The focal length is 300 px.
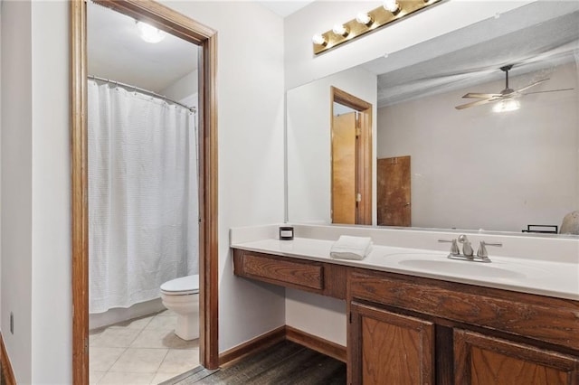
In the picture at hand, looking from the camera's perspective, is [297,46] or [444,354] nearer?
[444,354]

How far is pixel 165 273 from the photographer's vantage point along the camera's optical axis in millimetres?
2752

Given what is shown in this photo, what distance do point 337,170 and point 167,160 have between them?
1625 mm

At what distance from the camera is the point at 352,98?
1.98 m

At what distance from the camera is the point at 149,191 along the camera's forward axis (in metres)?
2.65

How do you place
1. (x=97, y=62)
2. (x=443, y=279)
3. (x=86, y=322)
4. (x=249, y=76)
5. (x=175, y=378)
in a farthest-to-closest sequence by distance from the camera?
1. (x=97, y=62)
2. (x=249, y=76)
3. (x=175, y=378)
4. (x=86, y=322)
5. (x=443, y=279)

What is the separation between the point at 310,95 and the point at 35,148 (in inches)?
63.4

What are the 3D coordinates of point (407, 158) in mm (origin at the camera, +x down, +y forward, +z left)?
(-195, 1743, -678)

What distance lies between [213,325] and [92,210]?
1.32 meters

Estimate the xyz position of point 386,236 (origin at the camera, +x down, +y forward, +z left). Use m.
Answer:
(0.26, 1.77, -0.57)

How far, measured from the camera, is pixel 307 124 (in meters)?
2.26

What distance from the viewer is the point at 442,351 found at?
1105 millimetres

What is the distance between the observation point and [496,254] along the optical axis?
141cm

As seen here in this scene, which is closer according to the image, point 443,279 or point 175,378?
point 443,279

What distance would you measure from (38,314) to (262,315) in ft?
4.22

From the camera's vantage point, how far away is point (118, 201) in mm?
2449

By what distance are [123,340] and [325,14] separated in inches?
107

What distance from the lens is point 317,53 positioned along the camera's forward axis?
214 cm

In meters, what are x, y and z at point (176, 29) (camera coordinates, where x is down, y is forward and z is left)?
(-0.94, 1.74, 0.65)

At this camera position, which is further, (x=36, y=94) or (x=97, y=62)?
(x=97, y=62)

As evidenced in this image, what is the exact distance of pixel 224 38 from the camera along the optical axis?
195 centimetres

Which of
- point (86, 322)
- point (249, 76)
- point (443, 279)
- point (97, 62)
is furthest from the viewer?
point (97, 62)

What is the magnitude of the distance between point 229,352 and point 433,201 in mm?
1536
